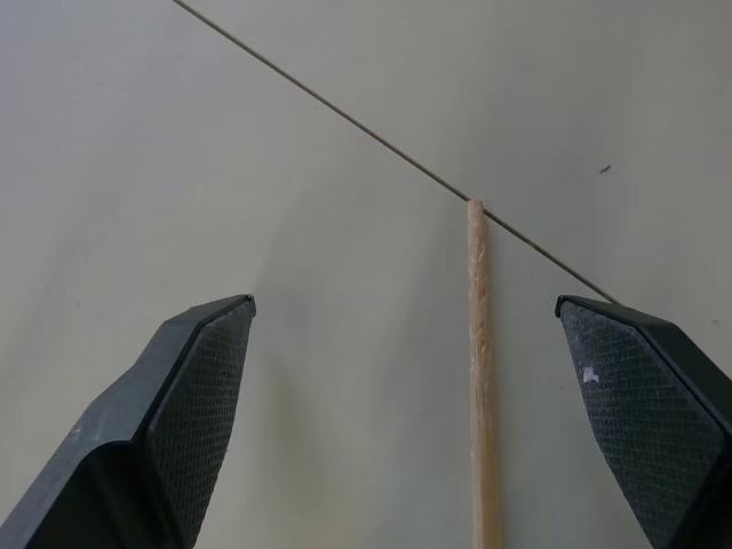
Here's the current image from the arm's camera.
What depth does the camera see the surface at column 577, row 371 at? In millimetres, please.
98
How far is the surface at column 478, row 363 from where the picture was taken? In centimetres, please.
11.9
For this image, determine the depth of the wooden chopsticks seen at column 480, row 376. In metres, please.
0.118
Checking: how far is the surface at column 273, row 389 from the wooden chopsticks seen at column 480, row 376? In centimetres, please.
5.3
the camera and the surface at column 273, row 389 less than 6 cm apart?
No
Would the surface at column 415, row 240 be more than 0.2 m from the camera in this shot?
No
